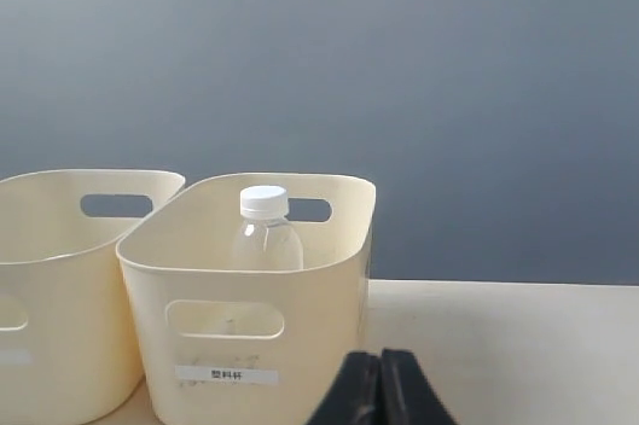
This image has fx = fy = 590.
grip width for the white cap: 1.5 inches
